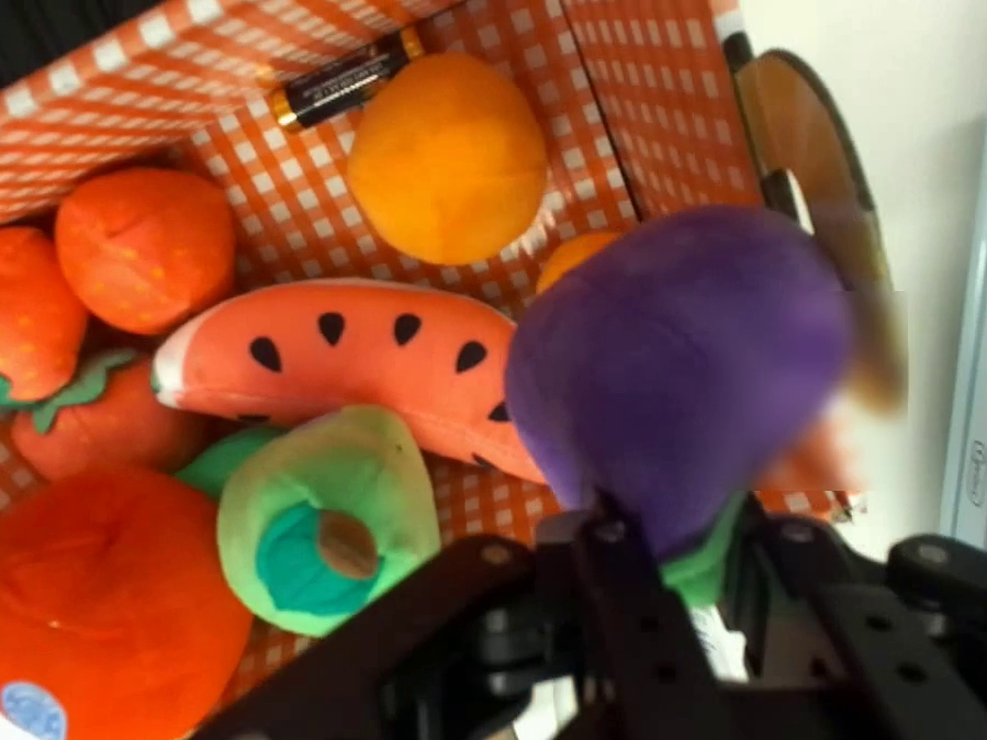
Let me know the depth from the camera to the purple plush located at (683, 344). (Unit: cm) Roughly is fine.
13 cm
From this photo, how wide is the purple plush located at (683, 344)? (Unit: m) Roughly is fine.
0.07 m
